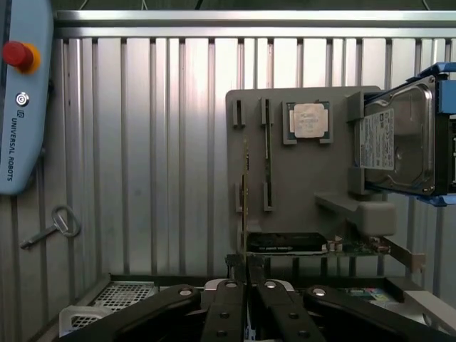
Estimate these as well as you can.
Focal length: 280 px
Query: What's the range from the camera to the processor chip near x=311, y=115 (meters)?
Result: 0.354
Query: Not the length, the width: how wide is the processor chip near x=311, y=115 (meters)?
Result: 0.044
